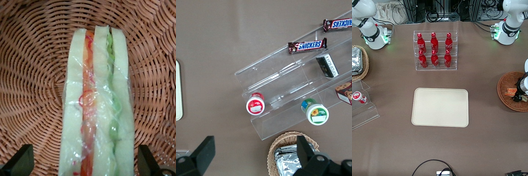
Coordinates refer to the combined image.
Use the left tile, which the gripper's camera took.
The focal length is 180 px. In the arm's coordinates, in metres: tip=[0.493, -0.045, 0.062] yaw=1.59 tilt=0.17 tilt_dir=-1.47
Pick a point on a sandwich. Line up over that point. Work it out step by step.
Sandwich: at (95, 117)
Where the gripper would land: (86, 149)
Gap right in the picture ≈ 0.016 m
Gap up in the picture ≈ 0.042 m
Picture right, in the arm's axes = (cos(yaw), sin(yaw)) = (cos(1.59), sin(1.59)) = (-0.019, 1.000)
Picture up, in the arm's axes = (-sin(yaw), cos(yaw)) = (-1.000, -0.019)
Move = gap right × picture right + gap up × picture up = 0.016 × (-0.019, 1.000) + 0.042 × (-1.000, -0.019) = (-0.042, 0.015) m
Goal = tip + move = (0.493, -0.045) + (-0.042, 0.015) = (0.451, -0.030) m
Distance to move = √((-0.042)² + 0.015²) = 0.045 m
Lined up before the move (within 0.02 m)? 0.045 ≥ 0.02, so no
